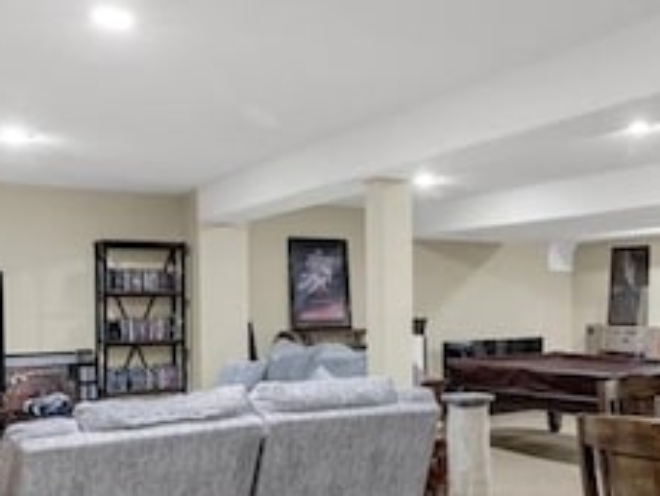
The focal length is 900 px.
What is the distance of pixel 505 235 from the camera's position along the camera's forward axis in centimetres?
969

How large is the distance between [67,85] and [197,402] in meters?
2.05

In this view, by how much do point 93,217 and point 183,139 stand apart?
9.57 feet

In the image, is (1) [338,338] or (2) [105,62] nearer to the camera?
(2) [105,62]

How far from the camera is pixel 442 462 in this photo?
4486 millimetres

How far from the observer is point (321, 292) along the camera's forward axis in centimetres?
954

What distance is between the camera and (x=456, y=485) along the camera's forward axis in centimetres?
414

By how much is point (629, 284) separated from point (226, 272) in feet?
15.3

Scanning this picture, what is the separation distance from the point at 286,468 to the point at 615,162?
13.6 feet

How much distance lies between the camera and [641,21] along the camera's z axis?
11.0 ft

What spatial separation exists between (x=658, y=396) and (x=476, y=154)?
2117mm

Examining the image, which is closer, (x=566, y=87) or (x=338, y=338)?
(x=566, y=87)

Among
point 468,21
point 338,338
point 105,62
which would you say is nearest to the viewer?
point 468,21

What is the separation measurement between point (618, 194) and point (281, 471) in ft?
14.5

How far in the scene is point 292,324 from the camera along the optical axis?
9.40 metres

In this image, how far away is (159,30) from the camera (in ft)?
12.8

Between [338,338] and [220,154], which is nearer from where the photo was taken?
[220,154]

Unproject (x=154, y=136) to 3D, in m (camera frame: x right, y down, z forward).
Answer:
(-1.02, -0.67, 6.09)

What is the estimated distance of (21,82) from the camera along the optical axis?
4851mm

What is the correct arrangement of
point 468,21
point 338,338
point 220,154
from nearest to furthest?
point 468,21 → point 220,154 → point 338,338

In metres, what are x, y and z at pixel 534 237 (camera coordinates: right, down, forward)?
(2.30, -0.12, 9.96)

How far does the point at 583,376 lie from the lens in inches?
260

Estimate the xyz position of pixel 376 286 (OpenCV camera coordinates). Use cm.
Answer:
(31, 24, 566)
